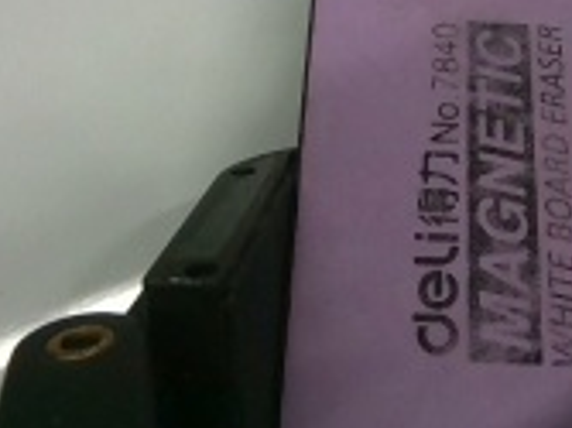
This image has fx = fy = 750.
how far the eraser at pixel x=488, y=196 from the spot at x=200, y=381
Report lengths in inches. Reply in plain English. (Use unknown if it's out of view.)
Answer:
Roughly 1.4 inches in a straight line.
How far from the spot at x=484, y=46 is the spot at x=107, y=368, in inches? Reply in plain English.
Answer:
I'd say 2.2 inches.
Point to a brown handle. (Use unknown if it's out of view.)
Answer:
unknown
